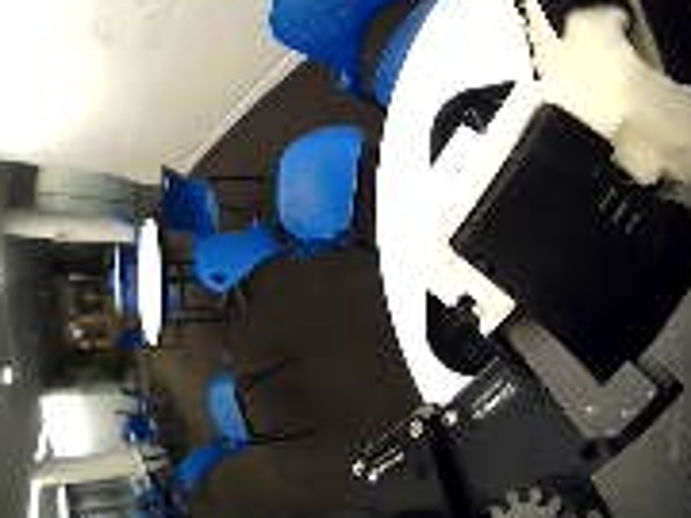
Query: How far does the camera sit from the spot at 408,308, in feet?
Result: 1.5
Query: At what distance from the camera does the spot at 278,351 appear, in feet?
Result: 7.1
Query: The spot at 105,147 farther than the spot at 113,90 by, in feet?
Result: 2.8
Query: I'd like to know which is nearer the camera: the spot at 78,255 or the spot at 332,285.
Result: spot at 332,285
